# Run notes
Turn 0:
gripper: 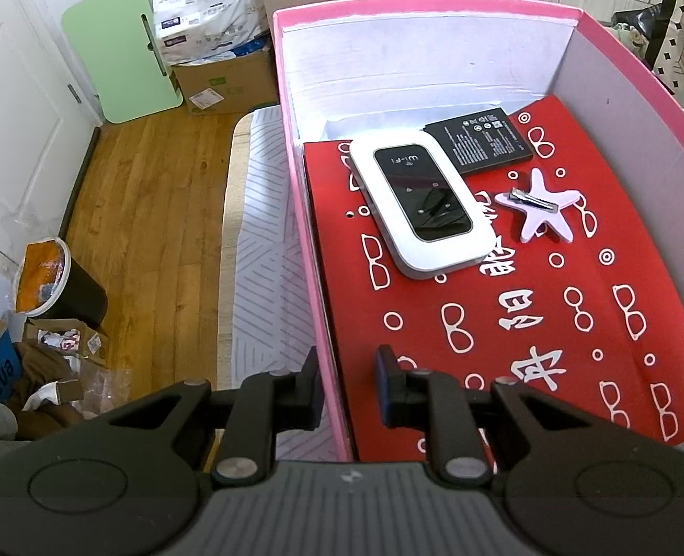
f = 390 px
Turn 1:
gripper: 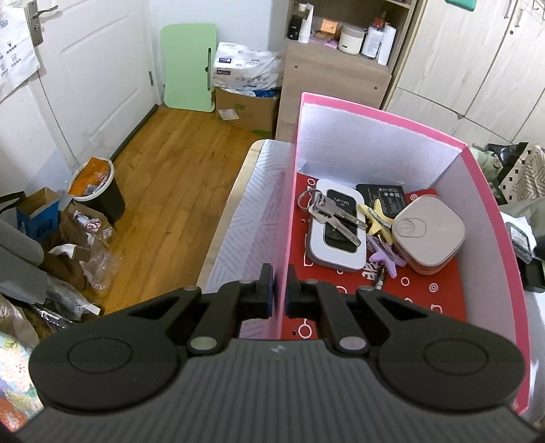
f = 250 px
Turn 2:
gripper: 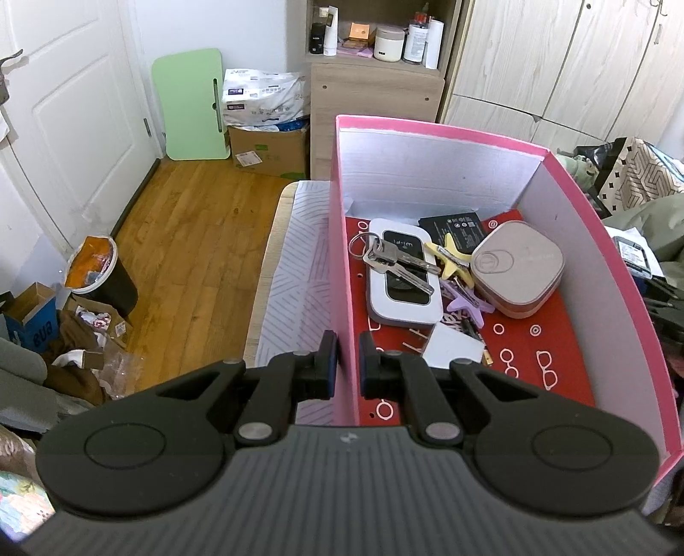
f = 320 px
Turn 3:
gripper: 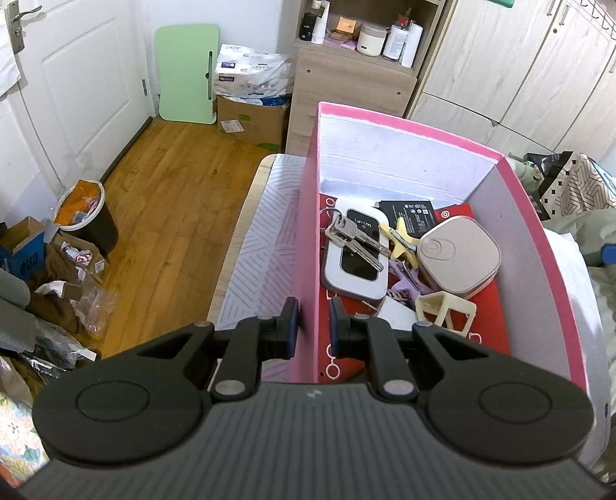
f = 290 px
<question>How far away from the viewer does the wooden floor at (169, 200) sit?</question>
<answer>45.5 inches</answer>
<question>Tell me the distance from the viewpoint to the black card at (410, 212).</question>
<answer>11.8 inches</answer>
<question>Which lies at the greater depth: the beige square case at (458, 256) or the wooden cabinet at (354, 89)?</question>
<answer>the wooden cabinet</answer>
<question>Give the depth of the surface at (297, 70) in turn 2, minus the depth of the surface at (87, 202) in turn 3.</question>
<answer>17.9 inches</answer>
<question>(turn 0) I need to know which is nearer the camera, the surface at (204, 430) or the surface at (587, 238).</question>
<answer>the surface at (204, 430)</answer>
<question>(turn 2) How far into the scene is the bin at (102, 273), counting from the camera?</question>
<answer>30.4 inches</answer>
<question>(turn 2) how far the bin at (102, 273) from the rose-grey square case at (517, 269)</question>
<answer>41.3 inches</answer>
